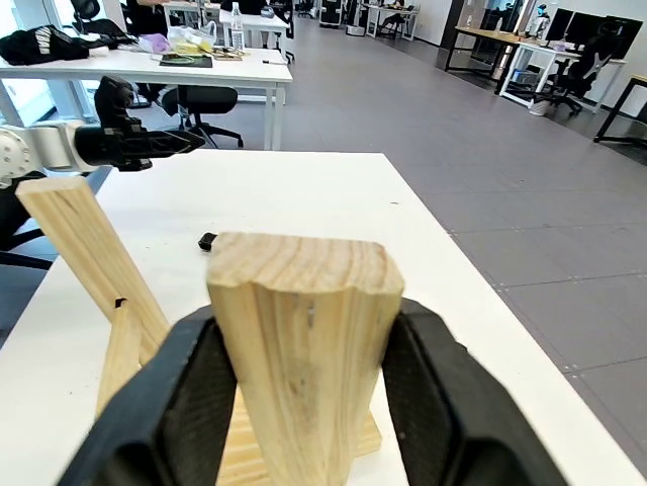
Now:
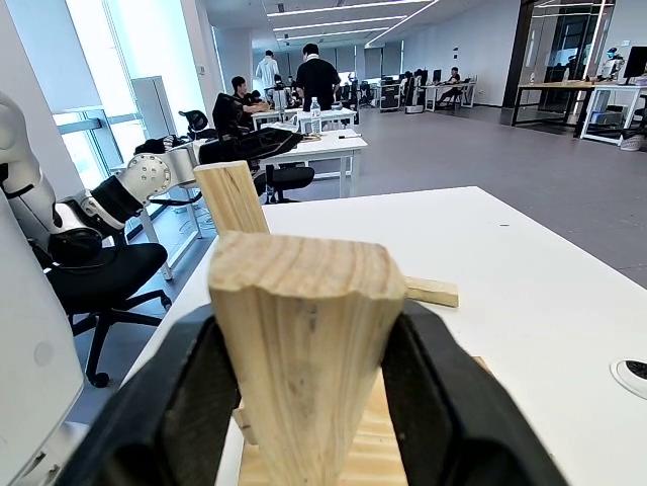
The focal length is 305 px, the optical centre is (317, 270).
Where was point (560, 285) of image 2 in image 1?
[418, 268]
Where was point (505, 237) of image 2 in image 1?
[391, 216]
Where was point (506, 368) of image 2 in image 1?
hidden
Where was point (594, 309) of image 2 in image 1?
[435, 293]
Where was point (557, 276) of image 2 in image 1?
[418, 260]
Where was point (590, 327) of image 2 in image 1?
hidden
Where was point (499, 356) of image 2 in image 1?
hidden
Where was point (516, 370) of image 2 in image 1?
hidden
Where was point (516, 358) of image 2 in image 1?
hidden
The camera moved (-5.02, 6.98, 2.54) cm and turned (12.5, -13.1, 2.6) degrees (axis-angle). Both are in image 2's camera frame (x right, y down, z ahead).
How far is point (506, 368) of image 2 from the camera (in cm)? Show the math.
Match in image 1: hidden, so can't triangulate
Depth by eye ≈ 30.3 cm
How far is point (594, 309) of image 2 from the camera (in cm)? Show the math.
Match in image 1: (435, 293)
Lens distortion: small
Without the rotation = (435, 293) rotated by (-12.5, 13.1, -2.6) degrees = (535, 362)
Disparity in x = 535 - 594 = -59 px
Pixels from centre = 535 - 317 = 218 px
Depth = (focal length · move right - pixels from centre · move ahead) / disparity = (305 · (-5.02) - 218 · 2.54) / (-59) = (-1531.1 - 553.72) / (-59) = -2084.82 / (-59) = 35.3 cm
